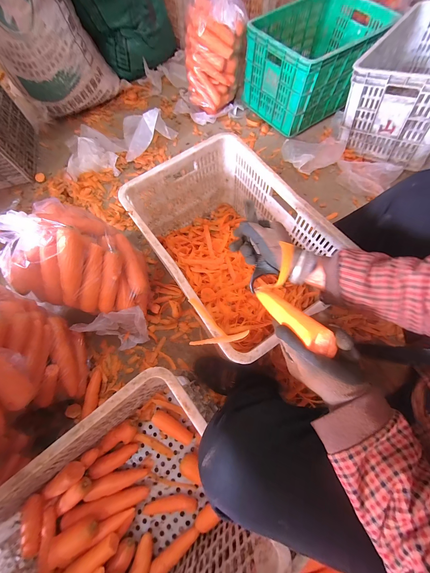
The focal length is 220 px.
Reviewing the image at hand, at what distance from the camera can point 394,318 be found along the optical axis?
1.016 ft

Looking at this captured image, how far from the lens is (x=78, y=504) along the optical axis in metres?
0.516

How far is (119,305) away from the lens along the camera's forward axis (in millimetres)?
637

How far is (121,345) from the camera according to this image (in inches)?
26.63

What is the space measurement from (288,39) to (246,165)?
89.6cm

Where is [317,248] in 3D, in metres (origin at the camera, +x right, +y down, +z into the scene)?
(0.261, -0.096, 0.567)

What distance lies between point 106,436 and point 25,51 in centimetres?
132.2

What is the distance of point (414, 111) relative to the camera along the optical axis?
0.701m

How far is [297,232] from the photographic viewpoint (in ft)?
1.955

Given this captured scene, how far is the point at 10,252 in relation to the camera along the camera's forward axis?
0.576 m

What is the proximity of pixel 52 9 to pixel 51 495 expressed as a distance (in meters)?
1.509

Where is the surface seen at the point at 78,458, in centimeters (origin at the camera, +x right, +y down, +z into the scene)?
(-31.4, 39.4, 51.3)

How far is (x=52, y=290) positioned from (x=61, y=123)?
0.967m

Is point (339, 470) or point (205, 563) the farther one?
point (205, 563)

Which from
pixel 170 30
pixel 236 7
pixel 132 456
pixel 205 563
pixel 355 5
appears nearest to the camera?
pixel 205 563

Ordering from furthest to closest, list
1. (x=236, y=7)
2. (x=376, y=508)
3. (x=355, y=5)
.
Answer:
(x=355, y=5)
(x=236, y=7)
(x=376, y=508)

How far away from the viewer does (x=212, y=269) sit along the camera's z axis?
0.689 meters

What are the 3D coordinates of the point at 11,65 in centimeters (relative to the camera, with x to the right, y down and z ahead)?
(-76.9, -83.5, 84.3)

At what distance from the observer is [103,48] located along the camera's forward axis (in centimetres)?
101.6

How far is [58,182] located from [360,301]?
3.544ft

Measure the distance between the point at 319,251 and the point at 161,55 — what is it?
130.5 centimetres

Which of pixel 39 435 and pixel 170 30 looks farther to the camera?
pixel 170 30

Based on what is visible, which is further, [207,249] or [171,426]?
[207,249]
